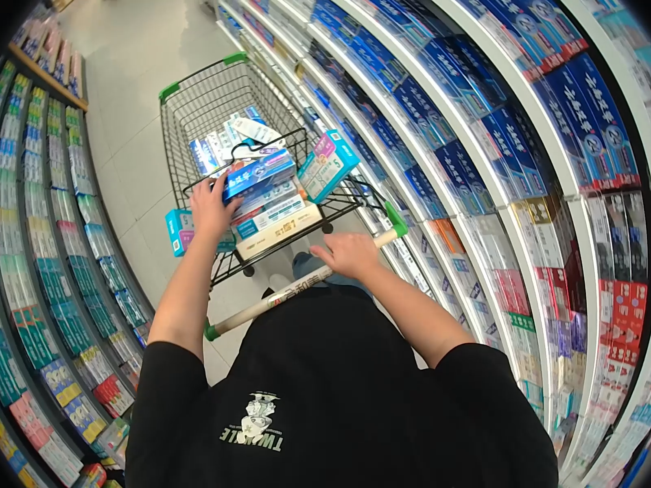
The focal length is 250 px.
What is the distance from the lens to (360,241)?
0.509m

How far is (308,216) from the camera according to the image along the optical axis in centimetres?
63.9

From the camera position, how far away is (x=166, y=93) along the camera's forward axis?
0.658 m

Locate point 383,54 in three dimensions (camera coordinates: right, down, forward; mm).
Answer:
(172, -578, 582)

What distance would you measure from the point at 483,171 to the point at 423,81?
0.278 m

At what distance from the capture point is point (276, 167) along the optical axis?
0.572 meters

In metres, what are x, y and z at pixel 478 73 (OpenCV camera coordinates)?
(0.393, -0.451, 0.444)

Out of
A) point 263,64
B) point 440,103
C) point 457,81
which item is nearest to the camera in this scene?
point 457,81

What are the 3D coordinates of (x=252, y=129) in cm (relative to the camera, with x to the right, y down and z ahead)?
(-30.2, -47.5, 93.0)

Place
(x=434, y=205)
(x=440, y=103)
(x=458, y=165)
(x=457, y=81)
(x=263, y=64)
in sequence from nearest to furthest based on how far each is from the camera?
(x=457, y=81)
(x=440, y=103)
(x=458, y=165)
(x=434, y=205)
(x=263, y=64)

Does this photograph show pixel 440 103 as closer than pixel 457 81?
No

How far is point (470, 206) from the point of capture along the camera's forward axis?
67.8 cm

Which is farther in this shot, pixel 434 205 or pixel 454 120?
pixel 434 205

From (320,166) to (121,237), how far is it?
1.624 m

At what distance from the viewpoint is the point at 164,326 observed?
0.990 feet

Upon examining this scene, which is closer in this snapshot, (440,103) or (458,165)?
(440,103)

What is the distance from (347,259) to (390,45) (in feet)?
1.881

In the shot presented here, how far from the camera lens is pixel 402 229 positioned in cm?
56.2

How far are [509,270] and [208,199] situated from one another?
2.891 ft

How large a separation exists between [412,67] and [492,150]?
29.2 centimetres

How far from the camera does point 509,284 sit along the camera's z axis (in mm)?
682

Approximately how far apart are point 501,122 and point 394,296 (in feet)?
1.479

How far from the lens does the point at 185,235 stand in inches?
20.96
